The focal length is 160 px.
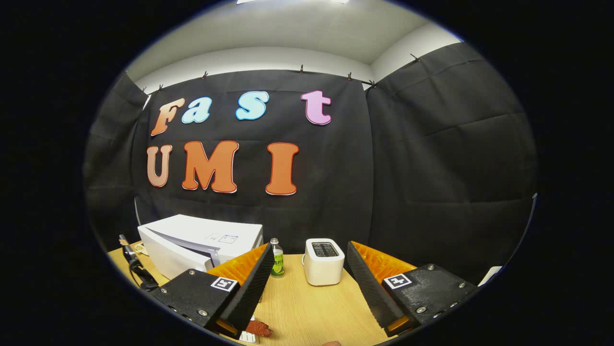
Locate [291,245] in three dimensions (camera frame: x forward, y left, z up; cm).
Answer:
(77.4, 9.1, -43.1)

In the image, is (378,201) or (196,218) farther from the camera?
(378,201)

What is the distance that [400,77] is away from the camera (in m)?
0.690

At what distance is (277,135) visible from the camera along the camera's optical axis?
786 mm

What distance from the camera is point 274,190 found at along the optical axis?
76.9 centimetres

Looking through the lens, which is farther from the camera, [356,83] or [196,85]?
[356,83]

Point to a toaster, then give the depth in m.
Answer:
(324,262), 0.415 m

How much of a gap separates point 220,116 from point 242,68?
525 millimetres

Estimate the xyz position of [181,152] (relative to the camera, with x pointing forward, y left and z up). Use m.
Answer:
(0.685, 0.770, 0.169)

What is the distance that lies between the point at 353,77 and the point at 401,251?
4.749 ft

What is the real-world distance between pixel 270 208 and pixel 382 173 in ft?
2.267

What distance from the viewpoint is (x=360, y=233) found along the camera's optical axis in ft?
2.773

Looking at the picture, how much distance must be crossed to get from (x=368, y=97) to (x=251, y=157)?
1012 mm

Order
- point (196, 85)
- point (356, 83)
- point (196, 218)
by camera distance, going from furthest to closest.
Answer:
point (356, 83)
point (196, 85)
point (196, 218)

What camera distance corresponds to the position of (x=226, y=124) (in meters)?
0.736

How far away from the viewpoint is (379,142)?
2.983ft

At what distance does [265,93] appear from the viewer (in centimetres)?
78.2

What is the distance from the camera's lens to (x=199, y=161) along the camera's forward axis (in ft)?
2.303
